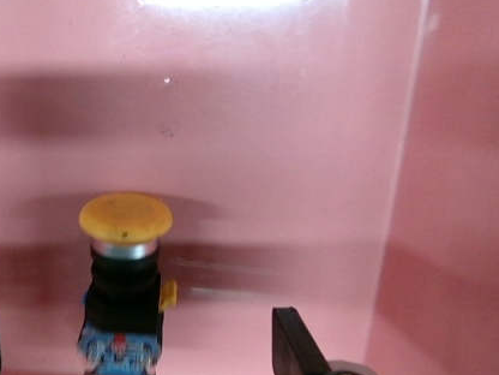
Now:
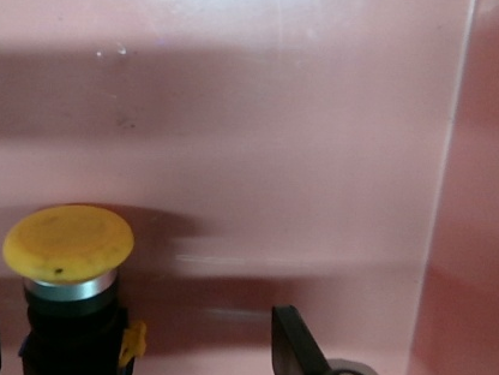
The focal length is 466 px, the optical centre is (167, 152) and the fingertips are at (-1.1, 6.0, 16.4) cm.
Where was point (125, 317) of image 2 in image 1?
[159, 280]
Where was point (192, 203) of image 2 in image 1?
[213, 193]
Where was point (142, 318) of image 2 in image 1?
[174, 278]
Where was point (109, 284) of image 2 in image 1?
[154, 250]
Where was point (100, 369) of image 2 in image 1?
[145, 311]
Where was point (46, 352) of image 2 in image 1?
[102, 300]
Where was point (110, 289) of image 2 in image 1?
[154, 254]
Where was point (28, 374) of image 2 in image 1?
[88, 315]
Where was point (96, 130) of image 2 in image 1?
[143, 136]
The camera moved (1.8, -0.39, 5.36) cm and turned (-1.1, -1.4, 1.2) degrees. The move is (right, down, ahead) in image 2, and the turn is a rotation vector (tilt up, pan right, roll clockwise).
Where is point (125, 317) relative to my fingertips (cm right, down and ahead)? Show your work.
Match in image 1: (159, 280)
Lens distortion: small
With the camera's turn undone = (159, 280) rotated by (1.1, 1.4, -1.2) degrees = (173, 270)
Disparity in x = 173 - 125 = 48 px
Pixels from centre = 173 - 167 = 6 px
Depth = (focal length · move right - pixels from centre · move ahead) / disparity = (466 · 1.8 - 6 · 5.36) / 48 = (838.8 - 32.16) / 48 = 806.64 / 48 = 16.8 cm
Right of the camera = (x - centre x) · depth / focal length = (125 - 167) · 16.8 / 466 = -1.5 cm
Down from the camera = (y - centre y) · depth / focal length = (317 - 152) · 16.8 / 466 = 5.9 cm
From the fingertips = (right, down, depth) - fingertips = (-1.5, 5.9, 16.8) - (-1.1, 6.0, 16.4) = (-0.4, -0.1, 0.4) cm
Between the fingers? yes
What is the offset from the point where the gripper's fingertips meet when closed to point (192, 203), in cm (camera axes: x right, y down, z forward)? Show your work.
Match in image 1: (213, 193)
Lens distortion: small
With the camera's turn undone = (213, 193) rotated by (1.1, 1.4, -1.2) degrees = (225, 183)
Disparity in x = 225 - 192 = 33 px
Pixels from centre = 225 - 167 = 58 px
Depth = (focal length · move right - pixels from centre · move ahead) / disparity = (466 · 1.8 - 58 · 5.36) / 33 = (838.8 - 310.88) / 33 = 527.92 / 33 = 16.0 cm
Right of the camera = (x - centre x) · depth / focal length = (192 - 167) · 16.0 / 466 = 0.9 cm
Down from the camera = (y - centre y) · depth / focal length = (203 - 152) · 16.0 / 466 = 1.8 cm
From the fingertips = (right, down, depth) - fingertips = (0.9, 1.8, 16.0) - (-1.1, 6.0, 16.4) = (2.0, -4.2, -0.4) cm
Between the fingers? no
